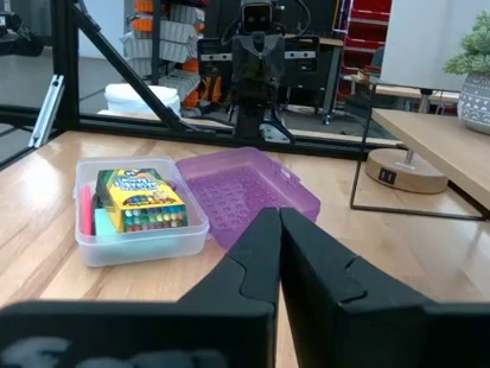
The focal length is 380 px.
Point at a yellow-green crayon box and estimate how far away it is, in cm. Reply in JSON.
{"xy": [144, 205], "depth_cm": 39.8}
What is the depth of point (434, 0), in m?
0.537
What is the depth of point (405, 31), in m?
0.584
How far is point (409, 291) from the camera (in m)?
0.062
